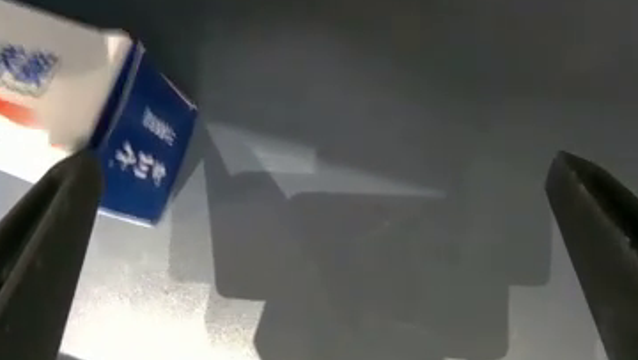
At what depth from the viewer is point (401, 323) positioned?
18.0cm

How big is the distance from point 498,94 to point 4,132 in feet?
0.48

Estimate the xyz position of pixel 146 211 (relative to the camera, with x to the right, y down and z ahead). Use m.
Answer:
(-0.053, 0.010, 0.173)

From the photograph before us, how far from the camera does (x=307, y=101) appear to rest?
0.625ft

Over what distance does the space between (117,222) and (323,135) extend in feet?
0.24

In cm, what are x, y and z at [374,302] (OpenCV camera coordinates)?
(1.7, 3.8, 18.1)

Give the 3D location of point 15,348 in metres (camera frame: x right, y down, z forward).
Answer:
(-0.044, 0.025, 0.080)

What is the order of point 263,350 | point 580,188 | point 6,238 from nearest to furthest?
1. point 6,238
2. point 580,188
3. point 263,350

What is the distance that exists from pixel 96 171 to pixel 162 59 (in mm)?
86

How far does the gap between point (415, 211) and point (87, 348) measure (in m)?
0.11

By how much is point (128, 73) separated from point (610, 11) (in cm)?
15.5

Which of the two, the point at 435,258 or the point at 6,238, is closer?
the point at 6,238

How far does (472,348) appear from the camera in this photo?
178 millimetres

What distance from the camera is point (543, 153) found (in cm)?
18.7

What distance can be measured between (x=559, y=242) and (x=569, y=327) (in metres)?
0.03

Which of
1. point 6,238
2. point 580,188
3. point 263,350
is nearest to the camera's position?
point 6,238

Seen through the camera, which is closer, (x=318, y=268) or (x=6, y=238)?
(x=6, y=238)

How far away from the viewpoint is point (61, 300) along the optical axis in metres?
0.10

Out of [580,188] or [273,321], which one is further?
[273,321]

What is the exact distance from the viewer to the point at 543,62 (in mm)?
192

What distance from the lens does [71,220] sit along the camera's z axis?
103 millimetres

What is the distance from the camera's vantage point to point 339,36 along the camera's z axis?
19.4 centimetres

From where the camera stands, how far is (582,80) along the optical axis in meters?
0.19
